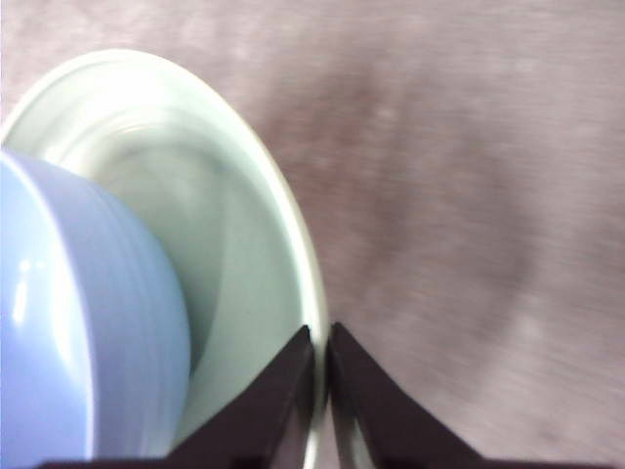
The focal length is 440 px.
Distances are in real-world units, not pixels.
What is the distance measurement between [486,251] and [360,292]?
6.4 centimetres

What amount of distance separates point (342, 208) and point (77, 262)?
0.491 feet

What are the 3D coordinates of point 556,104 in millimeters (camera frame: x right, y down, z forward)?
(105, -57, 197)

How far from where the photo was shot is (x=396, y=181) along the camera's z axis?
227 mm

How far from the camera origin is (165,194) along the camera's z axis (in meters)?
0.175

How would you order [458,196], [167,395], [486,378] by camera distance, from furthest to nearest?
[458,196], [486,378], [167,395]

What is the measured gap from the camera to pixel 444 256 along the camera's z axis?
207 mm

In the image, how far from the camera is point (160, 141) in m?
0.173

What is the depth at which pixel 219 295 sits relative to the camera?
158 millimetres

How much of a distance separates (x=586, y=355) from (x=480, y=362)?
40 millimetres

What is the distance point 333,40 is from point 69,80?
15.4 centimetres

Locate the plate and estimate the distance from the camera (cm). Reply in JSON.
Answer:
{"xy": [226, 254], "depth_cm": 15.8}

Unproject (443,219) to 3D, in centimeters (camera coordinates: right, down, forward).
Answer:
(5.9, -0.7, 21.1)

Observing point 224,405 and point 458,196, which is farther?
point 458,196

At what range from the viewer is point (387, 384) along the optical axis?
88 millimetres

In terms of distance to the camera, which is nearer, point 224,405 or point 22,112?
point 224,405

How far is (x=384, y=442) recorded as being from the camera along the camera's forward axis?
70mm

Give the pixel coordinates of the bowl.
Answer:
[79, 323]

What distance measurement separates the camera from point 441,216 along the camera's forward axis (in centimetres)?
21.2
